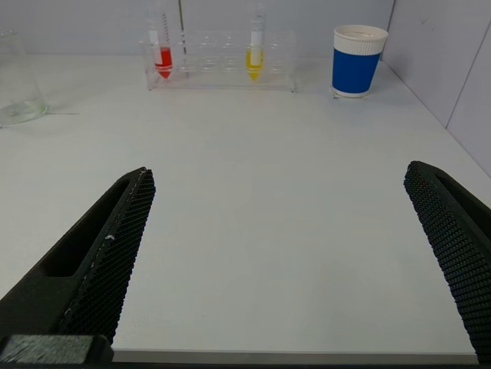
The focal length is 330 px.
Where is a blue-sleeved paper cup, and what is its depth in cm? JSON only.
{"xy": [359, 40], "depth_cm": 45.6}
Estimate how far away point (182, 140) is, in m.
0.413
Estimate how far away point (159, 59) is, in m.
0.516
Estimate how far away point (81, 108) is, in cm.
47.6
